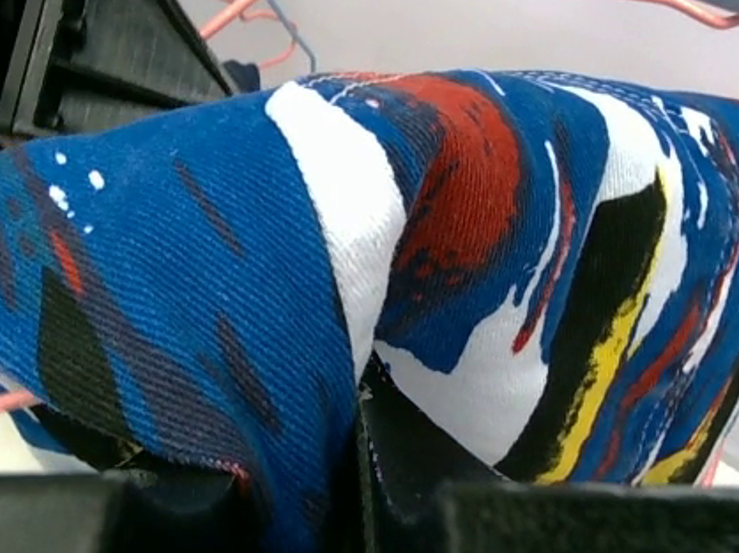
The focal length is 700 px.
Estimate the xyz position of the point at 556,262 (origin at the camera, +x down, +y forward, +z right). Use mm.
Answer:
(-3, 139, 37)

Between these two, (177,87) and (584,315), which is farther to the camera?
(177,87)

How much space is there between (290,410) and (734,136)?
152 mm

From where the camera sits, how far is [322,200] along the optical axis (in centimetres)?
9.1

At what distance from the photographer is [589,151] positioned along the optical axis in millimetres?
142

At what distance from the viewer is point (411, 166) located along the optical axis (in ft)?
0.337

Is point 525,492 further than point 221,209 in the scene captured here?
No

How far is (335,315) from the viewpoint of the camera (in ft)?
0.291

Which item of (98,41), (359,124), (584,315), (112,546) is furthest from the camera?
(98,41)

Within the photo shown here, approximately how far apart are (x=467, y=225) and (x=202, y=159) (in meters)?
0.050

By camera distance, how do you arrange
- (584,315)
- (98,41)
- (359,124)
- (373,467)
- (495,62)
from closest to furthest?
(373,467), (359,124), (584,315), (98,41), (495,62)

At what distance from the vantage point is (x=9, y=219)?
8.2cm

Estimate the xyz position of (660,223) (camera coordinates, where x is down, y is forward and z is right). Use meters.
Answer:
(-0.012, 0.158, 0.065)

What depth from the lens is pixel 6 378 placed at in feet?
0.260

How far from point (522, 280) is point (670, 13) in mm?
545

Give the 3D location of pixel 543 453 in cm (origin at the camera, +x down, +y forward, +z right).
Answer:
(3.9, 15.9, 3.9)

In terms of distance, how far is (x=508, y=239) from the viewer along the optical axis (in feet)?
0.416

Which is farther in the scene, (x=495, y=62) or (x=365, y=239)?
(x=495, y=62)

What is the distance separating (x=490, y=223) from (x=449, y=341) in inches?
0.89

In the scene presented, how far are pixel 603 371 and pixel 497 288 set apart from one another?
50mm

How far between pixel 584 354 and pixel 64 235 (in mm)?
115

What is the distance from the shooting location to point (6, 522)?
0.106 feet

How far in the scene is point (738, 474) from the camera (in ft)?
2.340
